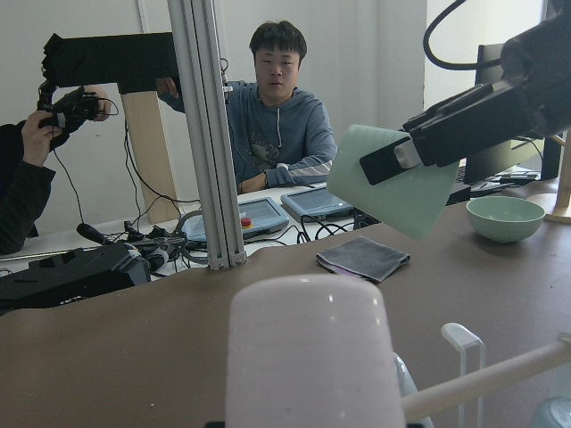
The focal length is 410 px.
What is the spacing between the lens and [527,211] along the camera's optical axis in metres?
0.794

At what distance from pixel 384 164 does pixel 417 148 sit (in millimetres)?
35

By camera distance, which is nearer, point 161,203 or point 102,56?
point 102,56

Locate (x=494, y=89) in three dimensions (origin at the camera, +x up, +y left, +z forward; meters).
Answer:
(0.100, -0.165, 0.327)

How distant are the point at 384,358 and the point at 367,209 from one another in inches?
11.84

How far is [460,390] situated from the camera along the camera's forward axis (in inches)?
9.16

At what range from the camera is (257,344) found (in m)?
0.119

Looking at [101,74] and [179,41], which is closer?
[179,41]

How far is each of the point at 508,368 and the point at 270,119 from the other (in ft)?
4.843

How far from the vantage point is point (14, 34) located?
204.5cm

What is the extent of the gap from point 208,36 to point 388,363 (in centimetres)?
61.2

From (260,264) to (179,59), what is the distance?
37.1cm

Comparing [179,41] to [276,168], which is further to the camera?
[276,168]

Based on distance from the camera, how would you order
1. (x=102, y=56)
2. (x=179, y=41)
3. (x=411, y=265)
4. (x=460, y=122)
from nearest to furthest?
(x=460, y=122), (x=179, y=41), (x=411, y=265), (x=102, y=56)

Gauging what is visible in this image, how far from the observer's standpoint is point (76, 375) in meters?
0.526

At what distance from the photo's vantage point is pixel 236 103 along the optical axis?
1.686 metres

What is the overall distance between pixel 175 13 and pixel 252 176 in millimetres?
1137

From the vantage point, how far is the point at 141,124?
1.205 meters

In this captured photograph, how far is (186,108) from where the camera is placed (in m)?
0.652

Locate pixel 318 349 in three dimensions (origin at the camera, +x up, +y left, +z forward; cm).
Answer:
(-3.7, -0.9, 11.4)

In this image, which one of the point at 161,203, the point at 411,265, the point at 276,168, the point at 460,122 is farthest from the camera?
the point at 276,168

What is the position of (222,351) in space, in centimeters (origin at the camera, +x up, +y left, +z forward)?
(-17.8, 8.3, 54.6)

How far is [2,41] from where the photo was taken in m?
2.034
